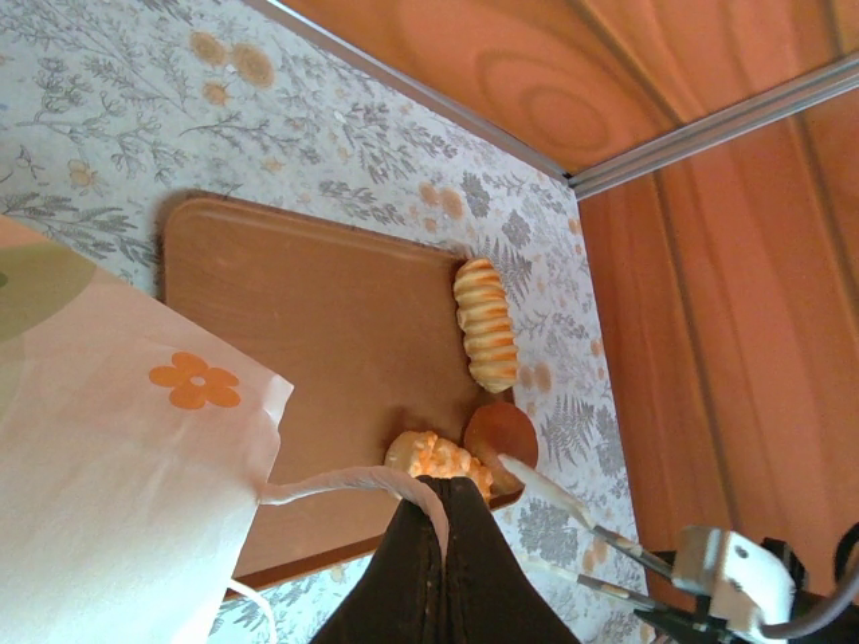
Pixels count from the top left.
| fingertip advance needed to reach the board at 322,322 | 0.32 m. |
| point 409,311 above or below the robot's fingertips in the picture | Above. |
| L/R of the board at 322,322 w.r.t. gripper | Left. |
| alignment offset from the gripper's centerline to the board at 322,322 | Left 0.09 m, down 0.12 m. |
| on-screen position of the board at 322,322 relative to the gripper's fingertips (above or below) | Above. |
